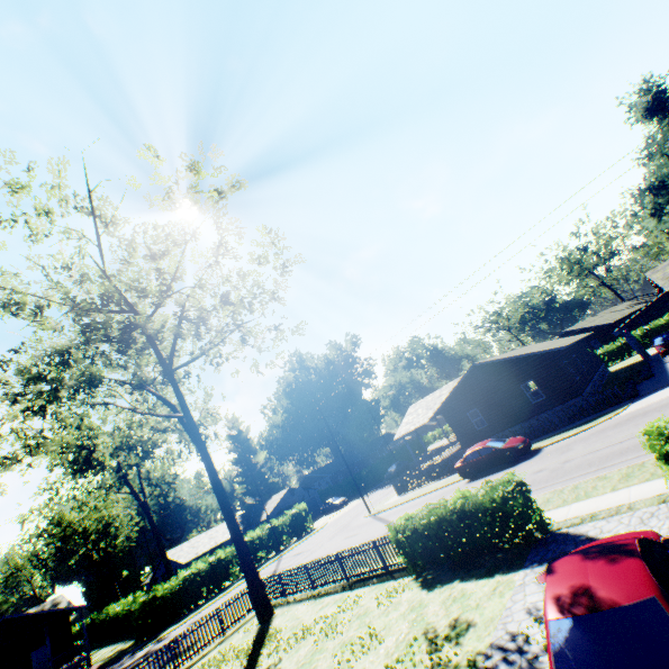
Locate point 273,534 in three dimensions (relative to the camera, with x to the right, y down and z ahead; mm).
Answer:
(-6710, 21972, 39836)

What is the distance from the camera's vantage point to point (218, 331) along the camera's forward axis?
19.4 metres

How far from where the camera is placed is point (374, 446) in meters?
74.1

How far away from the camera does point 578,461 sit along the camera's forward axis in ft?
52.5

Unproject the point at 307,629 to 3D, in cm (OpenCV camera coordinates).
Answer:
(-101, 1081, 1341)

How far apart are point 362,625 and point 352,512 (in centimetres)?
2955

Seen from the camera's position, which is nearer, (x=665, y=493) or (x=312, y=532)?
(x=665, y=493)

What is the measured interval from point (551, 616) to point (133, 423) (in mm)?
47640

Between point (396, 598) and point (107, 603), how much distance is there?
81300 millimetres

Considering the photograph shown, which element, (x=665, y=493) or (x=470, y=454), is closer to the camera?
(x=665, y=493)

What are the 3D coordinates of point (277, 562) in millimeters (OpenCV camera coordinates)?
(-5192, 20518, 32676)

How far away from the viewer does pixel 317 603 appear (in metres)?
15.8

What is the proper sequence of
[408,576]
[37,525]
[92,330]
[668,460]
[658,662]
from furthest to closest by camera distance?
[37,525], [92,330], [408,576], [668,460], [658,662]

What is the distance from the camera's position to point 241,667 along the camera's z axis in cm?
1331

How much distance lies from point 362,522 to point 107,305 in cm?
2478

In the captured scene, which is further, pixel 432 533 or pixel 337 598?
pixel 337 598

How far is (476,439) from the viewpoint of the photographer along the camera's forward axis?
101ft

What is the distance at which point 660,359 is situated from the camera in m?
31.0

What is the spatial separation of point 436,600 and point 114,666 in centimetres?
2834

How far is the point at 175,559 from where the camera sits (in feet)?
152

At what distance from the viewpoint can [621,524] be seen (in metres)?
9.36

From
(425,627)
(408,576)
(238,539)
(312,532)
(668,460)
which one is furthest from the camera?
(312,532)

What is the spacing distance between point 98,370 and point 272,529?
1020 inches
